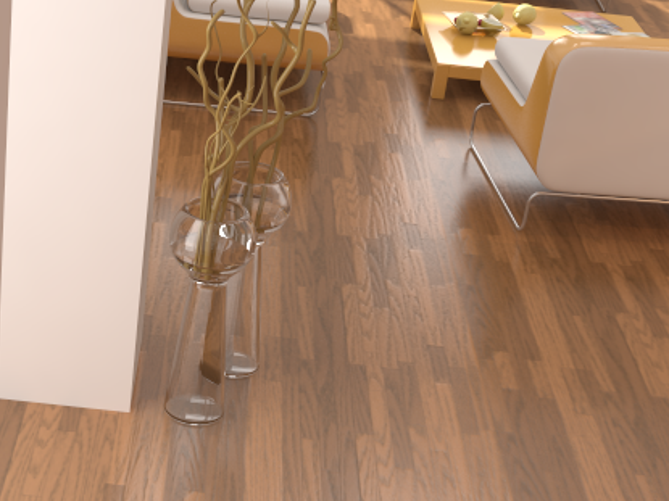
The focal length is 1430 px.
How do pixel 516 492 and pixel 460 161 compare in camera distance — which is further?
pixel 460 161

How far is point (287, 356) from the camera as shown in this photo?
12.5 feet

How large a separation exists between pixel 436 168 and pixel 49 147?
7.36 ft

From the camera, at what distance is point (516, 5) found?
6.68 m

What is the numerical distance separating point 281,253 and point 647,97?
4.04 ft

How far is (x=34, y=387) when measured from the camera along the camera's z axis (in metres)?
3.40

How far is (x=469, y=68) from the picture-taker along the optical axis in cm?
577

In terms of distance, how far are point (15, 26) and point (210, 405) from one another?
3.36ft

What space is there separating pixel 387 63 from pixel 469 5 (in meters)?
0.65

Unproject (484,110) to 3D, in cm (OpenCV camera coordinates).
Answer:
(59, -56, 578)

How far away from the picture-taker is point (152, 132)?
3.13m

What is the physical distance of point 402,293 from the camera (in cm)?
422

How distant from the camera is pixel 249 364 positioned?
3662 millimetres

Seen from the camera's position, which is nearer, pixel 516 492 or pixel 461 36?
pixel 516 492

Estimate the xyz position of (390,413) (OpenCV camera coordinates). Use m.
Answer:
(0.14, 0.41, 3.62)

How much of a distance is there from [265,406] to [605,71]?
5.39ft

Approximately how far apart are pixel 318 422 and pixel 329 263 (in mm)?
899

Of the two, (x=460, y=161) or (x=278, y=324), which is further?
(x=460, y=161)

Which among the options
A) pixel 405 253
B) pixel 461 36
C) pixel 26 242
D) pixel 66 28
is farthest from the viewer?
pixel 461 36

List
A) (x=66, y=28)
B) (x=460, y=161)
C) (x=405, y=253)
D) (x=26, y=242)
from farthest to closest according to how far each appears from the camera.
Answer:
1. (x=460, y=161)
2. (x=405, y=253)
3. (x=26, y=242)
4. (x=66, y=28)

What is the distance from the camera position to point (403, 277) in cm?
432

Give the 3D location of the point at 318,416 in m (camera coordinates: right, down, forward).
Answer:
(-0.04, 0.41, 3.55)

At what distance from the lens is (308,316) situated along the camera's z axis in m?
4.02
